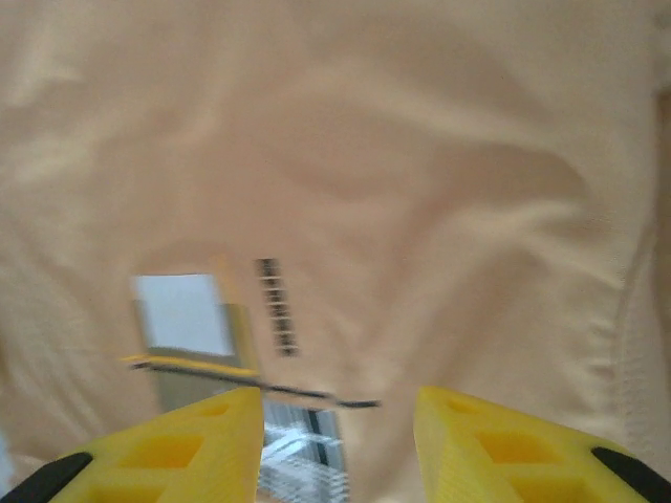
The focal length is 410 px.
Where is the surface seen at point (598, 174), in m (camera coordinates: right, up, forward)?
(0.066, 0.020, 0.101)

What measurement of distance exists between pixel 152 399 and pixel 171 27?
206mm

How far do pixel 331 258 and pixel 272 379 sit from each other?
0.236 ft

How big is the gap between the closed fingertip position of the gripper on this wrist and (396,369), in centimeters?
6.2

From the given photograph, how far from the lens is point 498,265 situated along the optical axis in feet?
0.395

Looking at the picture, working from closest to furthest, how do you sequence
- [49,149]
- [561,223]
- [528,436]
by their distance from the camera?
[528,436] < [561,223] < [49,149]

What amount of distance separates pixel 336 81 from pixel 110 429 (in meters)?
0.297

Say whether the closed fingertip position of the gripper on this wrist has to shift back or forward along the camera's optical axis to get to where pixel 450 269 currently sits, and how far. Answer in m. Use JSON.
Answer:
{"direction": "forward", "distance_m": 0.036}

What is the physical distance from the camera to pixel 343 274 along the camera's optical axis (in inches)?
5.90

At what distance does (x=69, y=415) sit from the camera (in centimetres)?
33.1

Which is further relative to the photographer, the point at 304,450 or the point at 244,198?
the point at 304,450

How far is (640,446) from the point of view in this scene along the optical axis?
11.5 centimetres

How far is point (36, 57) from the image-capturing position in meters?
0.211

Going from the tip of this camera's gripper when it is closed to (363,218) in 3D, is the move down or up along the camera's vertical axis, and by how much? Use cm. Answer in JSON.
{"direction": "up", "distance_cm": 4.7}

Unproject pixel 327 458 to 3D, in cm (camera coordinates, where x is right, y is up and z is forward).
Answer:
(-0.1, -9.2, 18.4)

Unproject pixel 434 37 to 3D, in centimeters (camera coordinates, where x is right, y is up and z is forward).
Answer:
(2.8, 5.9, 11.1)

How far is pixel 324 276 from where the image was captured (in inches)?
6.08

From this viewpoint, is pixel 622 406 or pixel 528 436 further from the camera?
pixel 622 406

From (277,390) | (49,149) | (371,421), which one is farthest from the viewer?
(49,149)

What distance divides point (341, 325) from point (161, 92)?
0.121m

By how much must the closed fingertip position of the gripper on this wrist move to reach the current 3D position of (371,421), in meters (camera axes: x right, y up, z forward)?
(0.015, -0.032, 0.071)

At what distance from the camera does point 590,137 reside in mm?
100

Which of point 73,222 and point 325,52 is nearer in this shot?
point 325,52

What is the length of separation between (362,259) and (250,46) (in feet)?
0.275

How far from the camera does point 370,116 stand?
5.02 inches

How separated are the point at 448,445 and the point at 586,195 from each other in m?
0.075

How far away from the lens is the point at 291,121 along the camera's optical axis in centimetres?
14.3
